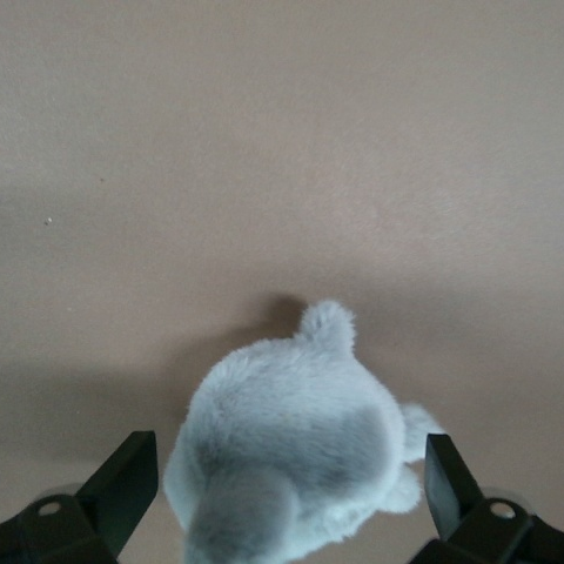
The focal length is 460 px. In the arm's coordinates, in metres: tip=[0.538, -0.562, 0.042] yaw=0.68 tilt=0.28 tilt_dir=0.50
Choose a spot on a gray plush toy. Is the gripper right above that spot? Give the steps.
Gray plush toy: at (288, 454)
Spot straight below the gripper: (291, 459)
Offset right in the picture ~ -0.005 m
Offset up in the picture ~ 0.013 m
Picture right, in the arm's axes = (cos(yaw), sin(yaw)) = (cos(0.68), sin(0.68)) = (0.778, 0.629)
Picture up, in the arm's axes = (-sin(yaw), cos(yaw)) = (-0.629, 0.778)
Move = offset right * picture right + offset up * picture up = -0.005 * (0.778, 0.629) + 0.013 * (-0.629, 0.778) = (-0.012, 0.007) m
Goal = tip + move = (0.538, -0.562) + (-0.012, 0.007) = (0.526, -0.555) m
Length of the move = sqrt((-0.012)**2 + 0.007**2) = 0.014 m
Lined up (within 0.02 m)? 0.014 < 0.02, so yes
